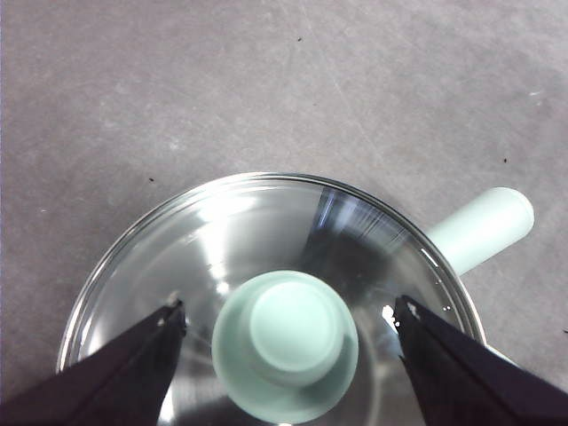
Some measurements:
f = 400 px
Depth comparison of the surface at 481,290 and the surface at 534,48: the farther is the surface at 534,48.
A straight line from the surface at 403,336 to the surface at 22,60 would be 45 cm long.
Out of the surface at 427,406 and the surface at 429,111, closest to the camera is the surface at 427,406.
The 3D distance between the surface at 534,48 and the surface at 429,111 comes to 17 cm.
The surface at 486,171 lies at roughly 38 cm from the camera.
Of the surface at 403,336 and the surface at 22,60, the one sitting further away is the surface at 22,60.
